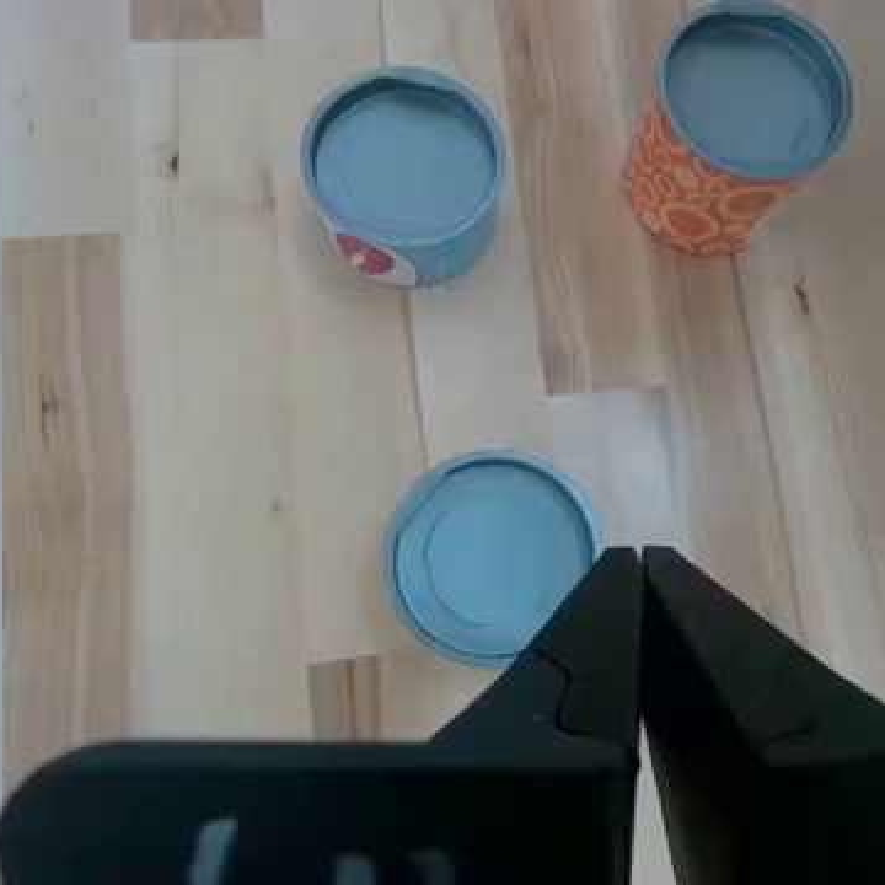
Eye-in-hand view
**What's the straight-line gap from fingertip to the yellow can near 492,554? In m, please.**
I'd put it at 0.139 m.

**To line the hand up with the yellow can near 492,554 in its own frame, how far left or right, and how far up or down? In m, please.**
Move the gripper 0.032 m to the left and 0.059 m down.

